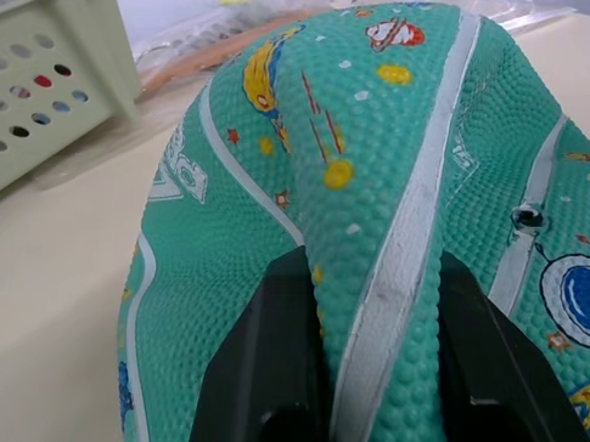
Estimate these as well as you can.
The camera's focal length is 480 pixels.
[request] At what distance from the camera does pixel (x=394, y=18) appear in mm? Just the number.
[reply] 104
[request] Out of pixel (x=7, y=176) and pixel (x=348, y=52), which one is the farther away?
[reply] pixel (x=7, y=176)
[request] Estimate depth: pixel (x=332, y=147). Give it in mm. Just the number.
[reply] 78
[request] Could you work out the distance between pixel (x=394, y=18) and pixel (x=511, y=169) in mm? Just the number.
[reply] 46
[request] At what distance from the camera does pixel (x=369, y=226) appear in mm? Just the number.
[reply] 69
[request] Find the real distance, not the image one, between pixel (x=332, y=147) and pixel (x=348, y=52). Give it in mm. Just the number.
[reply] 26
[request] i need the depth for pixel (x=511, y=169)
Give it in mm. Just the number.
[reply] 116
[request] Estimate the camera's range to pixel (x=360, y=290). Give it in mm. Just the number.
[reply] 66
